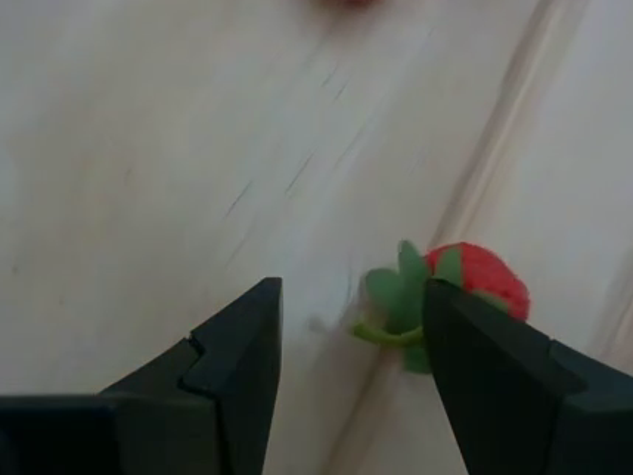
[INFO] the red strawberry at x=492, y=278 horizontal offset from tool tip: 0.033m right.
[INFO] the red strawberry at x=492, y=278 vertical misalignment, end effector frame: 0.002m up.
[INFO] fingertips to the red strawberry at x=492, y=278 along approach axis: 0.006m.
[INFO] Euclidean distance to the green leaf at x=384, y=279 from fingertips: 0.018m.
